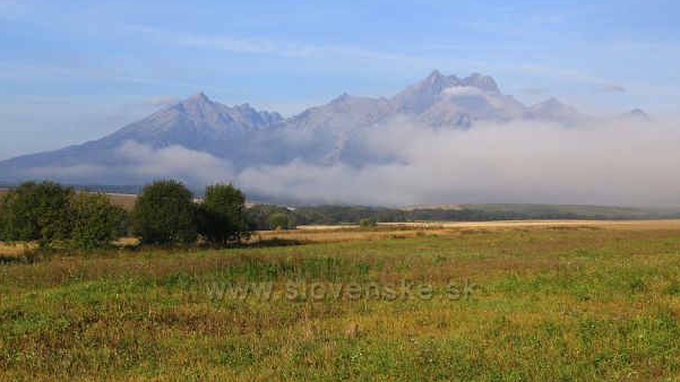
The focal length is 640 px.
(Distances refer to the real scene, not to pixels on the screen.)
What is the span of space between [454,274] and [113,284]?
11704 millimetres

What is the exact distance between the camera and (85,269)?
80.0ft

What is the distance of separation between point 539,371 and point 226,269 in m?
14.6

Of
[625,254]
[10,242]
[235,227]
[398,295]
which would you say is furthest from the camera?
[235,227]

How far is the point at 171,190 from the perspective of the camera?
59793 millimetres

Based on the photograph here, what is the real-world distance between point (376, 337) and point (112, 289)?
9282mm

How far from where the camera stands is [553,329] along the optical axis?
514 inches

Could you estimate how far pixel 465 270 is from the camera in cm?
2413

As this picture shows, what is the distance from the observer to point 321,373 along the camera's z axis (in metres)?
10.0

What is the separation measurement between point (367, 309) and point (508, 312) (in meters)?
3.53

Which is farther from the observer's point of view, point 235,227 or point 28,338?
point 235,227

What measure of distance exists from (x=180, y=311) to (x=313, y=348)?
5004mm

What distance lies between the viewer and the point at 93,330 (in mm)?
13433

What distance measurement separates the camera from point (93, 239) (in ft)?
164

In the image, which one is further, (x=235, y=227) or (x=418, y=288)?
(x=235, y=227)

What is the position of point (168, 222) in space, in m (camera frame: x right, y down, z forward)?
(-15.38, 2.79, 56.92)

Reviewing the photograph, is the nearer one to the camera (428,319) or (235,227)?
(428,319)

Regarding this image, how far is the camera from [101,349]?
1202 cm

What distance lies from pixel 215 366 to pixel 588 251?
1318 inches

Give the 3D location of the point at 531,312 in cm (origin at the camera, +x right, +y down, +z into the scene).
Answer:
(466, 297, 1549)

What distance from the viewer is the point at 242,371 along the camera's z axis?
10.3 metres

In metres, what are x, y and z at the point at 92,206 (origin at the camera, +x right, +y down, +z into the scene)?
(-20.14, 1.24, 51.74)

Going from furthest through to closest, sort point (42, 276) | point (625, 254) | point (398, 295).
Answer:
point (625, 254), point (42, 276), point (398, 295)
